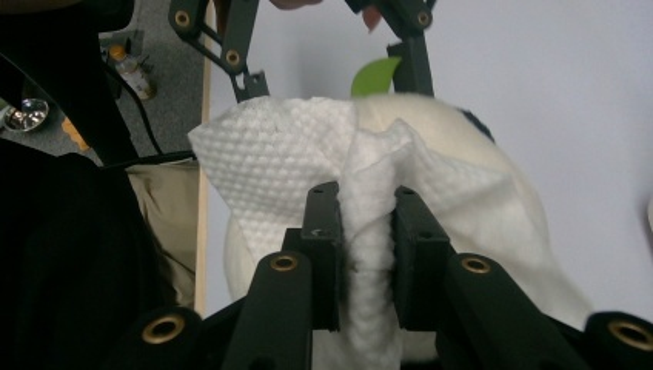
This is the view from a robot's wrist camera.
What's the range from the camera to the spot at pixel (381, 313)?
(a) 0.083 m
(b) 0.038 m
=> a
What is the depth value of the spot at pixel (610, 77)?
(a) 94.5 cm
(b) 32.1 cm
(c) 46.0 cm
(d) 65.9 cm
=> b
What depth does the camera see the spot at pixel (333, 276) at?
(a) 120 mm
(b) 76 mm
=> b
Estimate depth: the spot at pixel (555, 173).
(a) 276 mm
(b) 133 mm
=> a
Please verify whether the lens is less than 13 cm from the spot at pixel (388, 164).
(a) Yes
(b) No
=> a
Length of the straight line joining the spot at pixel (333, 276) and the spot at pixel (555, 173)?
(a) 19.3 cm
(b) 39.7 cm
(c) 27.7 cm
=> c
